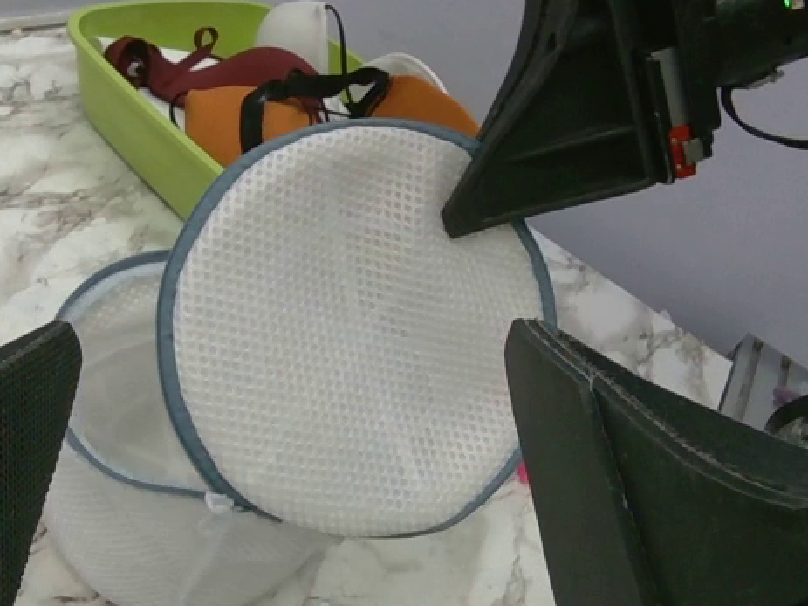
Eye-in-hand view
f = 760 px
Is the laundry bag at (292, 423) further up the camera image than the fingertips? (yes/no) no
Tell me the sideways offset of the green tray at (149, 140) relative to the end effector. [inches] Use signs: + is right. -4.8
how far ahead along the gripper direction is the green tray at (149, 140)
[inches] 13.3
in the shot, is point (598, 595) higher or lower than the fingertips lower
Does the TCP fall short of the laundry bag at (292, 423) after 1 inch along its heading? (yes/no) yes
